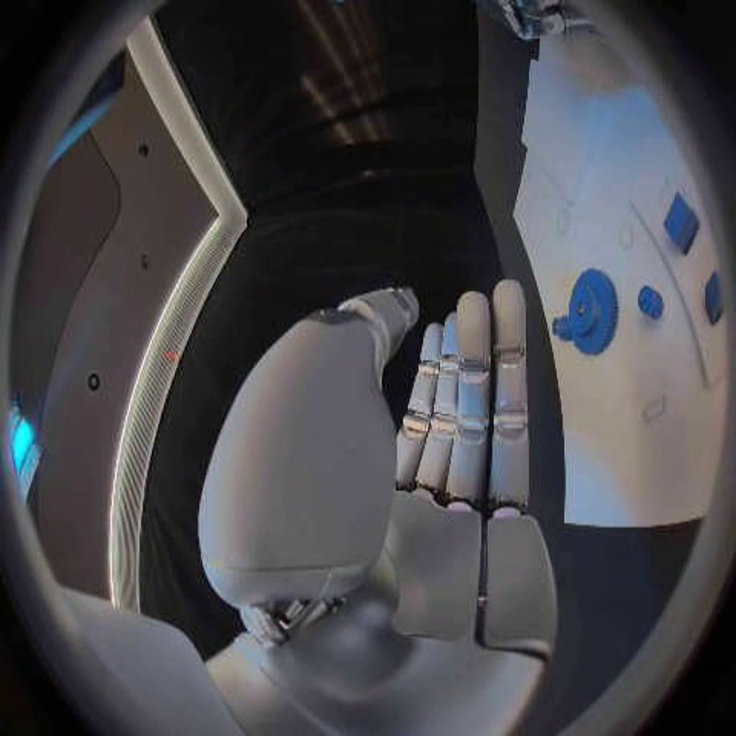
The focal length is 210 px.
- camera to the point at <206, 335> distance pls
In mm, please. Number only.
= 985
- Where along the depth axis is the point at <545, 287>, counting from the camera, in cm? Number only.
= 20.7
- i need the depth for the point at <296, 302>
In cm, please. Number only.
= 85.3
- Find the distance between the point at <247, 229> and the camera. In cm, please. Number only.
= 122.6
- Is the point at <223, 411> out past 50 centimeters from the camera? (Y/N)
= Y
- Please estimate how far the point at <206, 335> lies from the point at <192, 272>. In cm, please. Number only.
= 39.0
